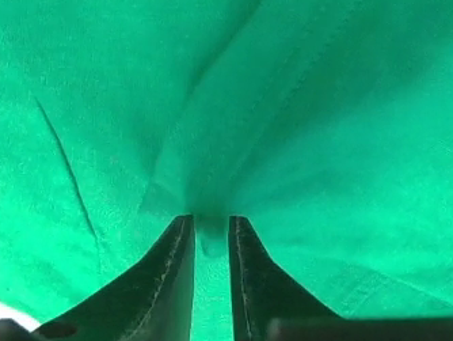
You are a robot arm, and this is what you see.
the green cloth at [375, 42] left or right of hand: Right
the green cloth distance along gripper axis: 0.03 meters
